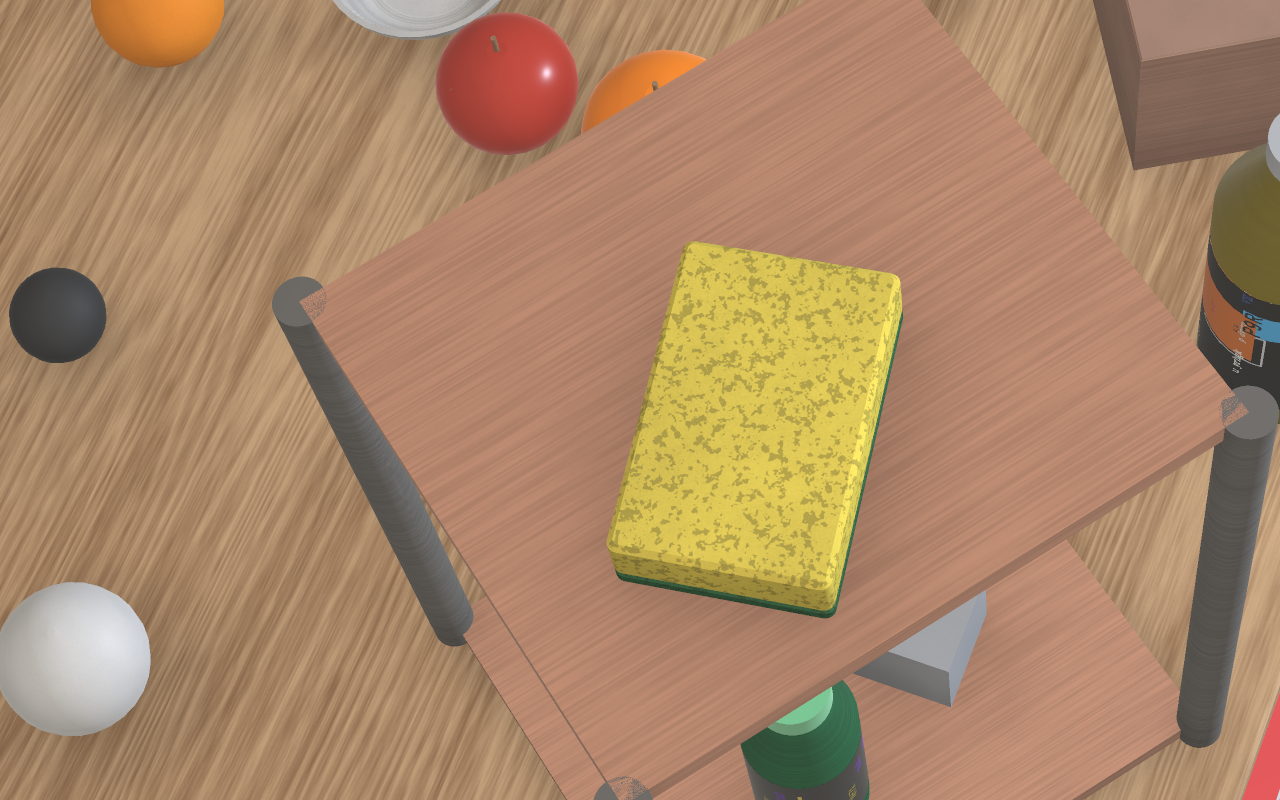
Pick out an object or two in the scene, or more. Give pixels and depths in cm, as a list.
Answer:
- bottle [811,752]: 115.4 cm

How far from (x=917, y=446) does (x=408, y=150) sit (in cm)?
49.0

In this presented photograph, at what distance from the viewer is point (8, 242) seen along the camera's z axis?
1.417 metres

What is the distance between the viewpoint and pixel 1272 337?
1.234m

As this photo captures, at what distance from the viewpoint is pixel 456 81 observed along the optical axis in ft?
4.474

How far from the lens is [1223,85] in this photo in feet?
4.292

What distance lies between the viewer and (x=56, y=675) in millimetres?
1260

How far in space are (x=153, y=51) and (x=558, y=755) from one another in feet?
1.267

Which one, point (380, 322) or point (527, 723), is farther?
point (527, 723)

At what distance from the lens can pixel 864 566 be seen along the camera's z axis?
0.968 metres

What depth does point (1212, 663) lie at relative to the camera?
3.811ft

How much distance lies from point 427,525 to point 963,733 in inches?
9.39

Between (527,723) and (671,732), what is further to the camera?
(527,723)

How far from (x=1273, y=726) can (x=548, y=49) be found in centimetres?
88.6

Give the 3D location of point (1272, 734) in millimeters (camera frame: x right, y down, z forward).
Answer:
(416, 220, 2025)

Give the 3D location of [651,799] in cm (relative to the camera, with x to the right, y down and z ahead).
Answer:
(0.4, 12.3, 94.4)

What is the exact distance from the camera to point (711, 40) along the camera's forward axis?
4.656 feet
